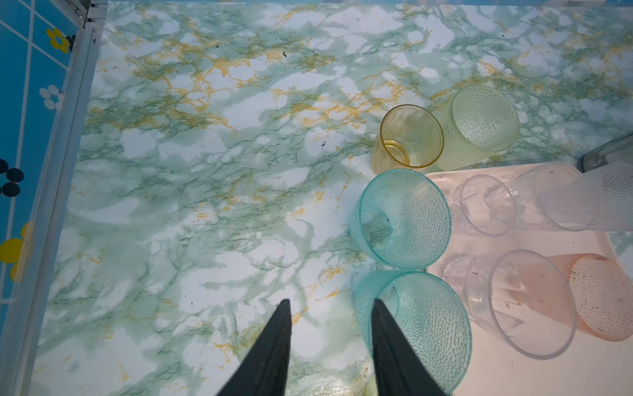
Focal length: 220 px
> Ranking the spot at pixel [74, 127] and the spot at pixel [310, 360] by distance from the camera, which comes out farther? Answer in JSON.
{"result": "spot at pixel [74, 127]"}
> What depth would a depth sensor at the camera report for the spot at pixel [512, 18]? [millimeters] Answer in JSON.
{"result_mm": 423}
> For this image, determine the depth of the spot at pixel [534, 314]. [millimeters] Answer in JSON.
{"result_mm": 227}
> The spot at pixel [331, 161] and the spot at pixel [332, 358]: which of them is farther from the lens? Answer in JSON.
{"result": "spot at pixel [331, 161]"}
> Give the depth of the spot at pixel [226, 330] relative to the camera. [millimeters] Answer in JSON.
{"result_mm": 250}
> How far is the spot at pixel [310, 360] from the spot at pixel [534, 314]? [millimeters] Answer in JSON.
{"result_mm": 241}
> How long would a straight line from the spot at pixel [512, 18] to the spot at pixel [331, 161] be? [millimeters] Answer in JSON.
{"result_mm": 449}
